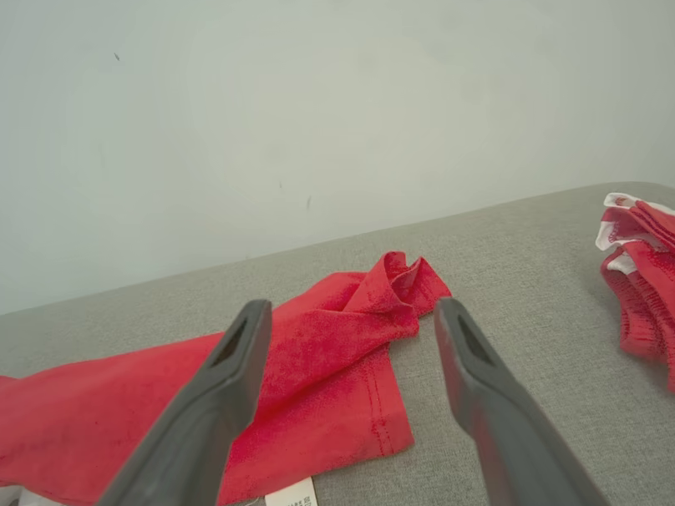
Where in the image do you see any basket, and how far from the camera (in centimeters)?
I'd need a view that shows the basket, and this one doesn't.

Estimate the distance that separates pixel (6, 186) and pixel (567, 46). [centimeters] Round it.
about 79 cm

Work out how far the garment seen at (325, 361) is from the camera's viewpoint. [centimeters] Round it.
about 24 cm

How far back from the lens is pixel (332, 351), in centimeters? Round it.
about 24 cm

